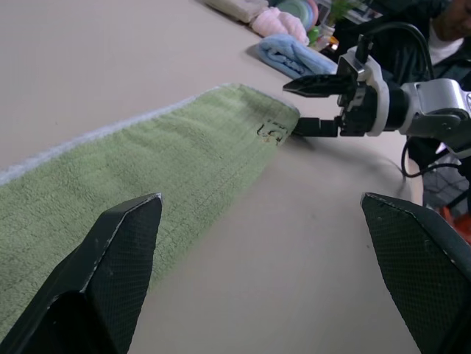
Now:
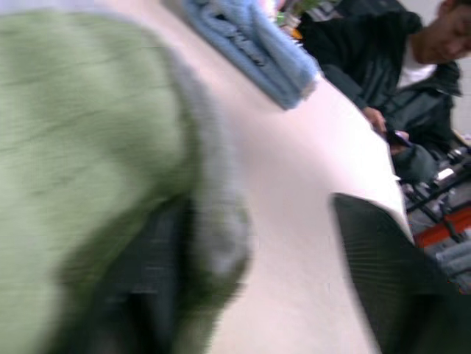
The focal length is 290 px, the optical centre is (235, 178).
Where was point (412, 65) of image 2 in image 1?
[439, 44]
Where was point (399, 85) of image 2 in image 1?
[431, 63]
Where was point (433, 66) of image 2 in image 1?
[460, 40]
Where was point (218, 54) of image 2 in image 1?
[278, 72]
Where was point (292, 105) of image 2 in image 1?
hidden
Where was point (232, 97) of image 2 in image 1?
hidden
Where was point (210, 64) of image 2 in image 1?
[276, 78]
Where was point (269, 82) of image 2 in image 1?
hidden
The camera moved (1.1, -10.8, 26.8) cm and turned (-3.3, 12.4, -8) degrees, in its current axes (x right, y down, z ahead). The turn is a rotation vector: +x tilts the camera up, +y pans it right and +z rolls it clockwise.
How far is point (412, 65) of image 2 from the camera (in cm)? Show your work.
Match in image 1: (439, 44)
Lens distortion: small
Corrected for the turn = (439, 44) rotated by (3.3, -12.4, 8) degrees = (375, 64)
Disparity in x = 375 - 412 = -37 px
Pixels from centre = 375 - 235 = 140 px
Depth = (focal length × move right - pixels from centre × move ahead) / disparity = (290 × 1.1 - 140 × 26.8) / (-37) = (319 - 3752) / (-37) = -3433 / (-37) = 92.8 cm
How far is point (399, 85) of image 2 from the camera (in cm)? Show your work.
Match in image 1: (431, 63)
Lens distortion: small
Corrected for the turn = (431, 63) rotated by (3.3, -12.4, 8) degrees = (366, 80)
Disparity in x = 366 - 399 = -33 px
Pixels from centre = 366 - 235 = 131 px
Depth = (focal length × move right - pixels from centre × move ahead) / disparity = (290 × 1.1 - 131 × 26.8) / (-33) = (319 - 3510.8) / (-33) = -3191.8 / (-33) = 96.7 cm
